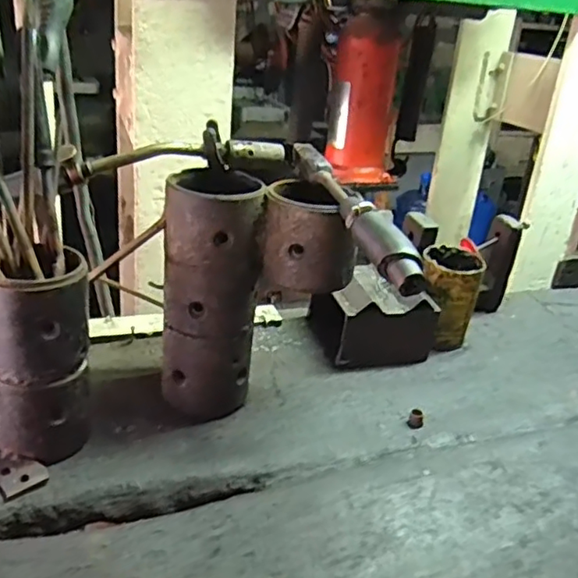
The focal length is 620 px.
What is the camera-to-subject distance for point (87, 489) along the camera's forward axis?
0.523 m

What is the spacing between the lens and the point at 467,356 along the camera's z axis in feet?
2.548

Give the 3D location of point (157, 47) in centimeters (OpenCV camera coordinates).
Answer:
(-16.0, -29.4, 75.0)

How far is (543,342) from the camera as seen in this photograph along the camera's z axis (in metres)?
0.837

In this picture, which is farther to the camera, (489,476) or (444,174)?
(444,174)

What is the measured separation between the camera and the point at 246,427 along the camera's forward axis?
0.611 m

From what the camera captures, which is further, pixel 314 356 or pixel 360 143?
pixel 360 143

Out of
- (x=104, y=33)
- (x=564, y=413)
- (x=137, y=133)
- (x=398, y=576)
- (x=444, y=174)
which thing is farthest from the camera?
(x=444, y=174)

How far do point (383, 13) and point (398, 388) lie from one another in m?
0.592

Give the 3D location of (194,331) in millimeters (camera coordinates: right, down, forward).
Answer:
(-88, 40, 572)

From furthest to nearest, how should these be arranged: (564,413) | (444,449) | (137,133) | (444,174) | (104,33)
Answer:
(444,174)
(104,33)
(137,133)
(564,413)
(444,449)

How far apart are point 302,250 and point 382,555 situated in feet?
0.855

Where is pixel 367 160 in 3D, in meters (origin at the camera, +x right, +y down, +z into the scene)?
(0.133, -0.218, 1.043)

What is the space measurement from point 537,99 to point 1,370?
1.081 m

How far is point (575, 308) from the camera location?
3.160ft

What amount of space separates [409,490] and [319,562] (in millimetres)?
115

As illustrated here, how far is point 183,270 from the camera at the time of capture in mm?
555

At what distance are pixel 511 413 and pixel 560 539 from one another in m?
0.169

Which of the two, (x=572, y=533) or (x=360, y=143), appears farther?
(x=360, y=143)

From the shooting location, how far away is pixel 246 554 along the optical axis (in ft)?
1.595

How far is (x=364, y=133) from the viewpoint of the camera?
1.024 metres

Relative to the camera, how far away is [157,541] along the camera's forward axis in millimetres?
487

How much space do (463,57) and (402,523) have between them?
0.995m
